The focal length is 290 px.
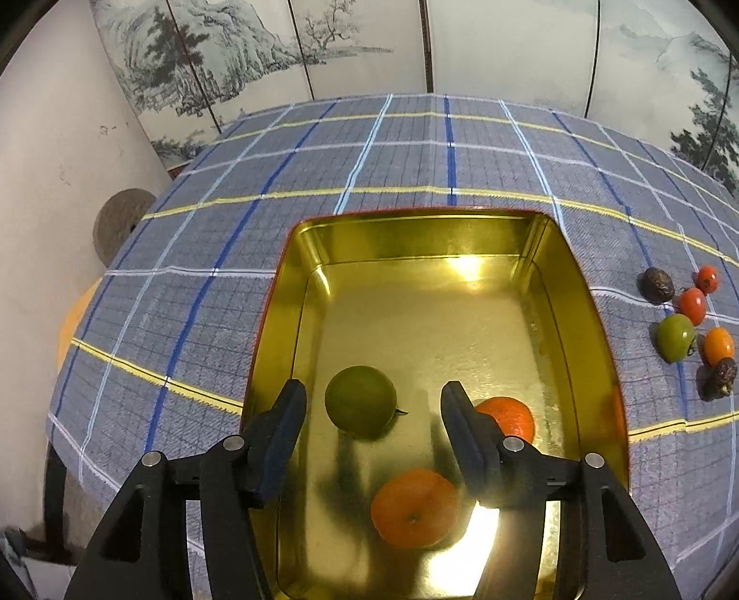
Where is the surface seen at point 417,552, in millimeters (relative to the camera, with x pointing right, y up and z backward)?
(25, -132, -109)

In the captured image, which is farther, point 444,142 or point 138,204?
point 138,204

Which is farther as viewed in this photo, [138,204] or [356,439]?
[138,204]

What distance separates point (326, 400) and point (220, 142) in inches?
21.48

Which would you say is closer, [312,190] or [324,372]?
[324,372]

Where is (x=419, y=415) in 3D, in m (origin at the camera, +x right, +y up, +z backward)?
(0.028, -0.064, -0.154)

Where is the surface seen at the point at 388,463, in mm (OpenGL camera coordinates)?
(10, -88, -141)

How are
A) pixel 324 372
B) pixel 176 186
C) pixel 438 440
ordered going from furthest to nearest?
pixel 176 186, pixel 324 372, pixel 438 440

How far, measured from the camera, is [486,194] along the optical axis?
0.827 ft

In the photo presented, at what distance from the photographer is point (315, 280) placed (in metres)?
0.211

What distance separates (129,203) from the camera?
1.048m

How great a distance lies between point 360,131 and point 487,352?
0.342 meters

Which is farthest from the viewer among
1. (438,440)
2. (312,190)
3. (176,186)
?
(176,186)

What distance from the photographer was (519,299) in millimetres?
185

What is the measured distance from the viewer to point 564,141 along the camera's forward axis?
314 millimetres

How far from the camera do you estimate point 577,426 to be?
13.0cm

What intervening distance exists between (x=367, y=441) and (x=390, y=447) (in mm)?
13

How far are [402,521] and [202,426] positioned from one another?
0.474 feet

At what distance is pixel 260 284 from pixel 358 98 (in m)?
0.449

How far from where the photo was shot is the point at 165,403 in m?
0.176

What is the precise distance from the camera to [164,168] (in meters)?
1.267

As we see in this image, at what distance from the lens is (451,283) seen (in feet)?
0.654

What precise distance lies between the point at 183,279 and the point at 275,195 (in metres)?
0.133
